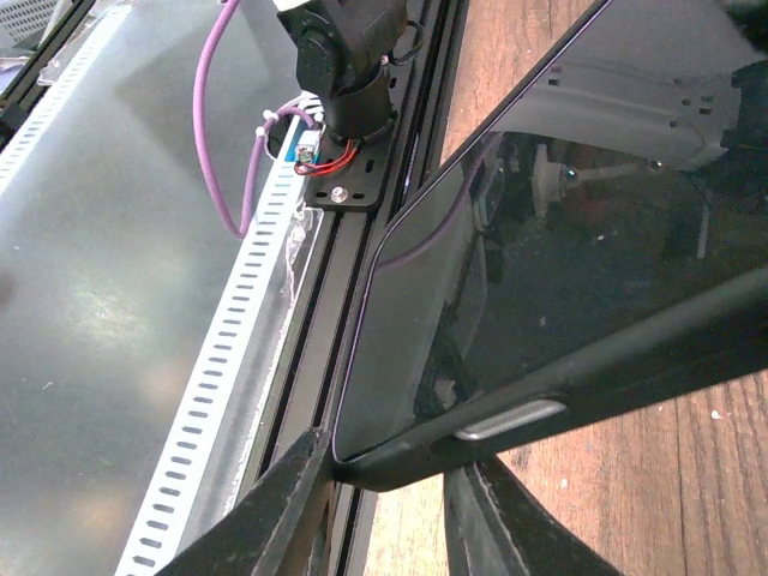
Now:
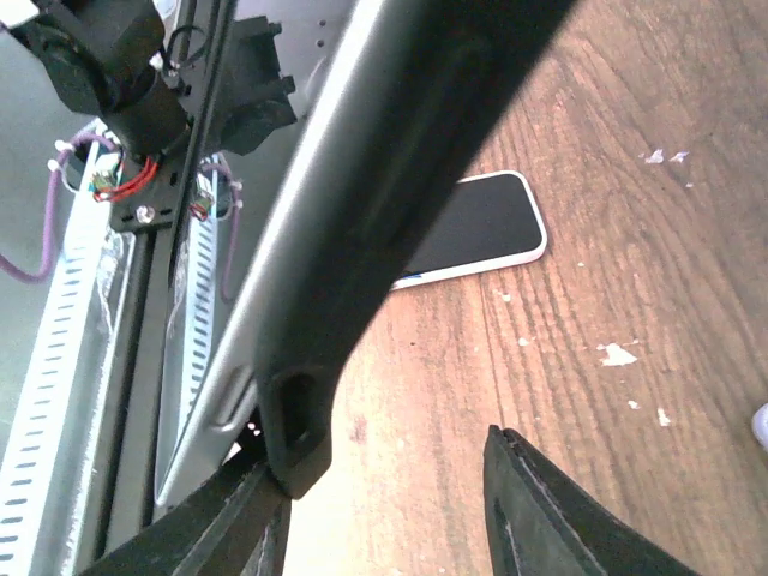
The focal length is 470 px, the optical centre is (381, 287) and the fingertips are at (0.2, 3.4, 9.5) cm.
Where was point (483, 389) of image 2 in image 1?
[662, 452]
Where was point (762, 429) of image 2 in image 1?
out of view
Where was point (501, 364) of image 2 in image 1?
[686, 431]
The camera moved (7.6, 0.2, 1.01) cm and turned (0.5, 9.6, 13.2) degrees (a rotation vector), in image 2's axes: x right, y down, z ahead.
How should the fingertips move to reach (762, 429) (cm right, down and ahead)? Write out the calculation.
Match in image 1: out of view, so can't triangulate
Depth by eye ≈ 25.4 cm
Right of the camera ≈ 20.9 cm
Down from the camera ≈ 7.7 cm
From the fingertips = (right, down, depth) − fingertips = (20.9, 7.7, 25.4) − (0.2, 3.4, 9.5) = (20.7, 4.3, 15.9) cm
Is that point where the fingertips would close? no
